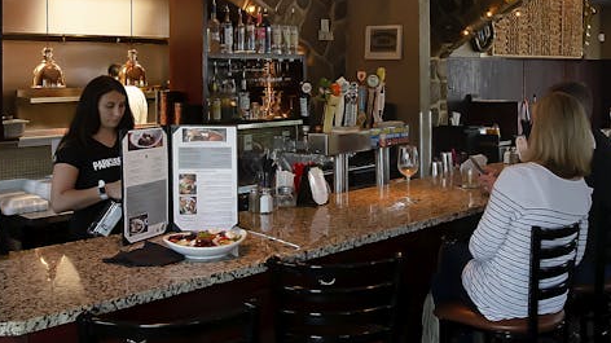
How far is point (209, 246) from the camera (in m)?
2.641
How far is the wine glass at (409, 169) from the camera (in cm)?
410.9
